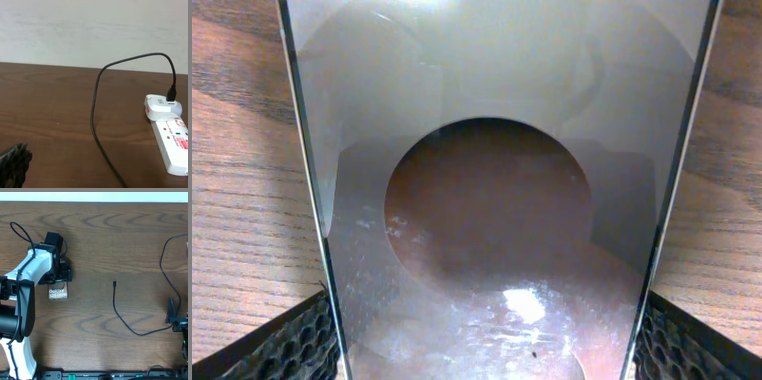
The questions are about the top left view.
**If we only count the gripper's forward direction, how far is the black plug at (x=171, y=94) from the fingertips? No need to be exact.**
About 24cm

